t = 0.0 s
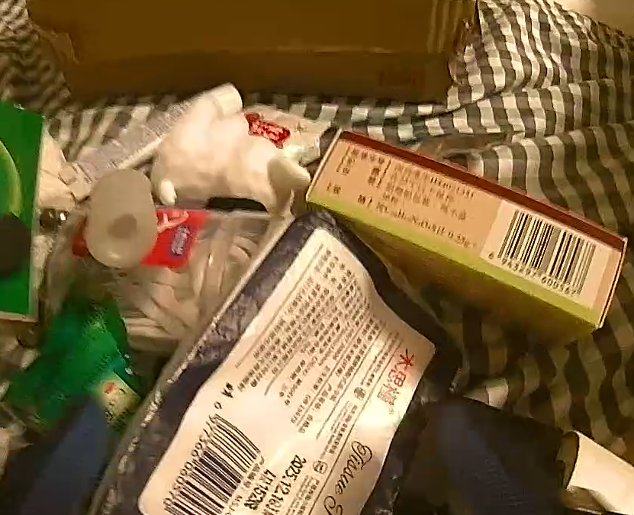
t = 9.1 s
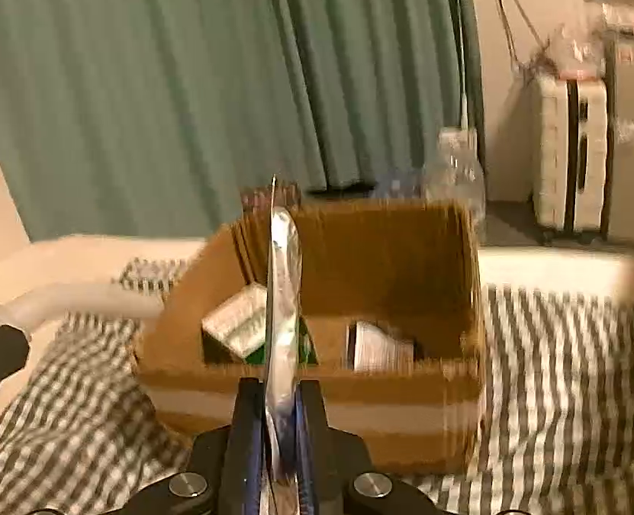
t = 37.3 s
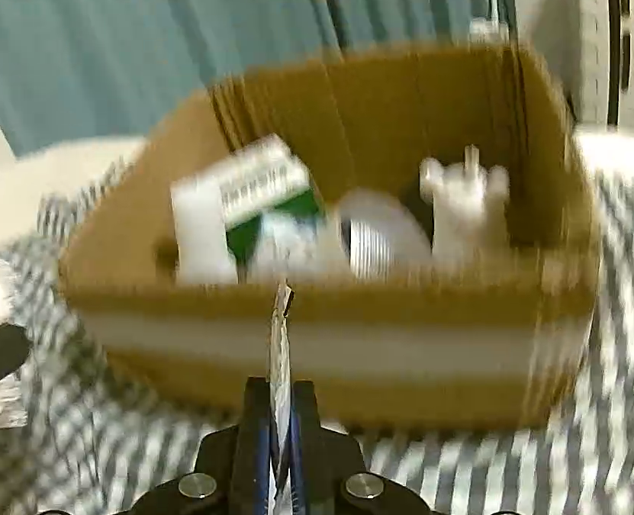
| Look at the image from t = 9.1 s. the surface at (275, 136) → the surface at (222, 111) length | 0.506 meters |
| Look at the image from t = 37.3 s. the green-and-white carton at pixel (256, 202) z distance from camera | 0.307 meters |
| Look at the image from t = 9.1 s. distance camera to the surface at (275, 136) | 2.189 meters |
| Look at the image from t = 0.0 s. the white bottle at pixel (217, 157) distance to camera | 0.190 meters |
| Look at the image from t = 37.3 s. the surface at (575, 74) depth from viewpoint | 1.417 meters |
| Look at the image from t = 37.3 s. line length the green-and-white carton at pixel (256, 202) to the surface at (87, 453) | 0.212 meters |
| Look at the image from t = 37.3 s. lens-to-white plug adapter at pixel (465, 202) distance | 0.250 meters |
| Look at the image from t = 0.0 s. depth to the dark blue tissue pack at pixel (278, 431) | 0.111 meters |
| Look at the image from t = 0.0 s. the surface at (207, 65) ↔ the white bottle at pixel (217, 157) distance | 0.105 meters |
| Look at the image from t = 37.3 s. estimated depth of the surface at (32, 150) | 0.894 meters |
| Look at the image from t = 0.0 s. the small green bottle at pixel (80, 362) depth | 0.139 meters |
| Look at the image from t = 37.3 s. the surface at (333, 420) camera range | 0.261 meters |
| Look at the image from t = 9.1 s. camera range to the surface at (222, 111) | 1.709 meters |
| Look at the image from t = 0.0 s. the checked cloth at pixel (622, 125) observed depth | 0.249 meters |
